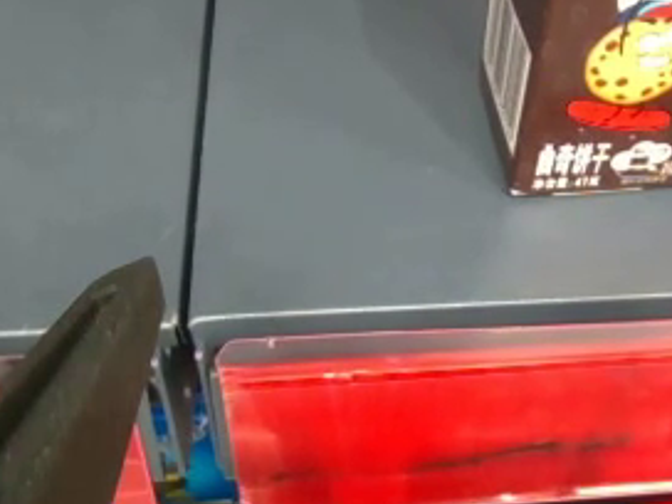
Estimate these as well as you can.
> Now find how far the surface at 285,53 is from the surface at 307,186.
4.9 centimeters
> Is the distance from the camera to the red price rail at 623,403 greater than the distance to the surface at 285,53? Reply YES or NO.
NO
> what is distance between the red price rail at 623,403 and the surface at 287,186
9.2 centimeters
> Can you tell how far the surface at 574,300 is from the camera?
16.9 centimeters
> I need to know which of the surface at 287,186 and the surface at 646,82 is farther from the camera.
The surface at 287,186
